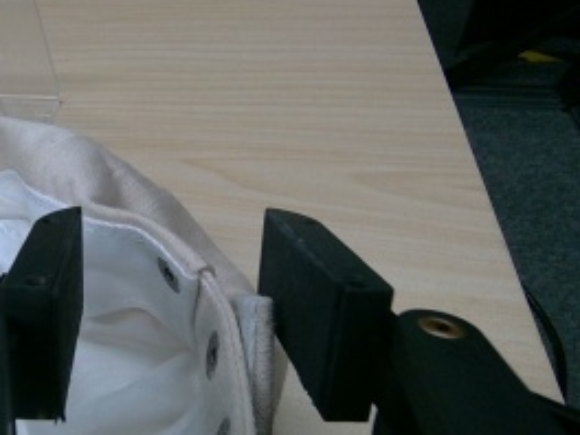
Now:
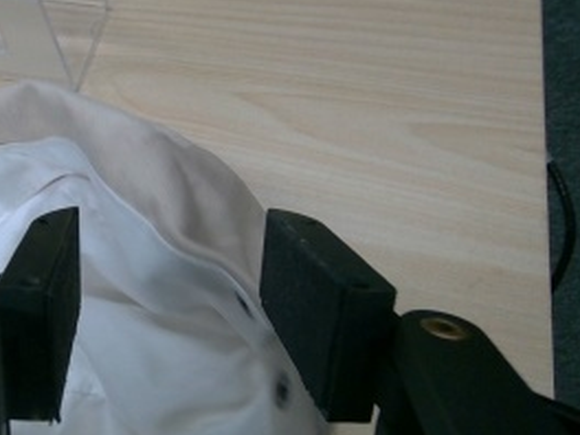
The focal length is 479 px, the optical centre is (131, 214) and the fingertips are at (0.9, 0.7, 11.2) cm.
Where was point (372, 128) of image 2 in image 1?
[316, 180]
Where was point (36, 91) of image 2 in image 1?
out of view
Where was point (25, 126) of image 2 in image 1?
out of view
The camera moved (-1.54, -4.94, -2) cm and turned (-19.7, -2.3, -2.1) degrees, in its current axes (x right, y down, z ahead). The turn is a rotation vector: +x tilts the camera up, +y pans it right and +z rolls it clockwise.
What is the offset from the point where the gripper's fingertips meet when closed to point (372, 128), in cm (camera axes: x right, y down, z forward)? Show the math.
Same point in image 1: (316, 180)
Lens distortion: small
With the camera's turn undone = (316, 180) rotated by (19.7, 2.3, 2.1) degrees = (361, 9)
Disparity in y = 9 − 128 = -119 px
Pixels from centre = 9 − 214 = -205 px
Depth = (focal length × move down − pixels from centre × move ahead) ÷ disparity = (479 × (-4.94) − (-205) × (-2)) ÷ (-119) = (-2366.26 − 410) ÷ (-119) = -2776.26 ÷ (-119) = 23.3 cm
Right of the camera = (x − centre x) × depth ÷ focal length = (372 − 131) × 23.3 ÷ 479 = 11.7 cm
Down from the camera = (y − centre y) × depth ÷ focal length = (128 − 214) × 23.3 ÷ 479 = -4.2 cm
Offset = (right, down, depth) − fingertips = (11.7, -4.2, 23.3) − (0.9, 0.7, 11.2) = (10.8, -4.9, 12.1) cm
Would closing now pinch that exact spot? no
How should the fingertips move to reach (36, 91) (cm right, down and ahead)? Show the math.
Same point in image 1: out of view, so can't triangulate
Depth ≈ 18.4 cm
Right of the camera = (x − centre x) × depth ÷ focal length = (36 − 131) × 18.4 ÷ 479 = -3.6 cm
Down from the camera = (y − centre y) × depth ÷ focal length = (91 − 214) × 18.4 ÷ 479 = -4.7 cm
Offset = (right, down, depth) − fingertips = (-3.6, -4.7, 18.4) − (0.9, 0.7, 11.2) = (-4.5, -5.4, 7.2) cm
Would closing now pinch that exact spot? no
